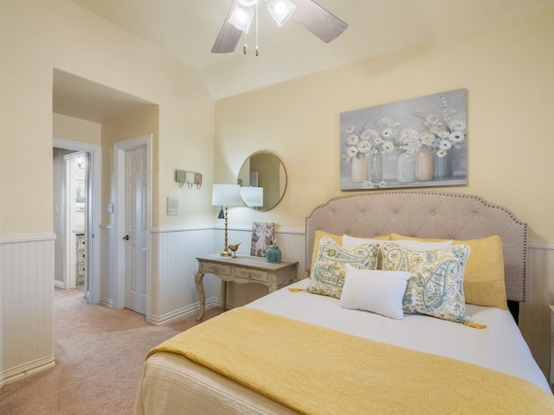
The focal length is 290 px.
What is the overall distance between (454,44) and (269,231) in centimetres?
228

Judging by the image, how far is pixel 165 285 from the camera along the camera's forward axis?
314cm

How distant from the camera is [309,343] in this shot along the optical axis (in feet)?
4.24

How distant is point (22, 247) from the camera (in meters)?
2.10

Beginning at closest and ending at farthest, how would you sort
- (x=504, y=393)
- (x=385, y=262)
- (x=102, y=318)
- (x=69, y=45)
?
1. (x=504, y=393)
2. (x=385, y=262)
3. (x=69, y=45)
4. (x=102, y=318)

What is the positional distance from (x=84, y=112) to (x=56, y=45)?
3.77ft

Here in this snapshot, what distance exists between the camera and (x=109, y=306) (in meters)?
3.60

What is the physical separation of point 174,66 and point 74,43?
3.21 feet

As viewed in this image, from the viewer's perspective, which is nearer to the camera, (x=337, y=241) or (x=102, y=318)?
(x=337, y=241)

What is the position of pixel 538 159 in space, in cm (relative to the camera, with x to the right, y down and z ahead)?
(180, -33, 209)

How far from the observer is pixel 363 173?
2.65m

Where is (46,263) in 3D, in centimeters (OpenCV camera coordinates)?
(-183, 44, 223)

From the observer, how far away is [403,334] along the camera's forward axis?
1.44 m

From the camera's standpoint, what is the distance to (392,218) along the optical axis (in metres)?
2.44

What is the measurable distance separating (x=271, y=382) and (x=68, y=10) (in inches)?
119

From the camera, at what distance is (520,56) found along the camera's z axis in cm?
214

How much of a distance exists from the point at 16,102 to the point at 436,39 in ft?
10.6

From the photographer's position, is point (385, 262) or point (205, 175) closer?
point (385, 262)

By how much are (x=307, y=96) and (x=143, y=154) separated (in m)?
1.99

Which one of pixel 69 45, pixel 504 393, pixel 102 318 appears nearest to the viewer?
pixel 504 393

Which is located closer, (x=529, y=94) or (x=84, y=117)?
(x=529, y=94)

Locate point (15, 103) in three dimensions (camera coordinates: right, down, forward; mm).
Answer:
(-1891, -752, 2026)

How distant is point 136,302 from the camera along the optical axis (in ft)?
11.4
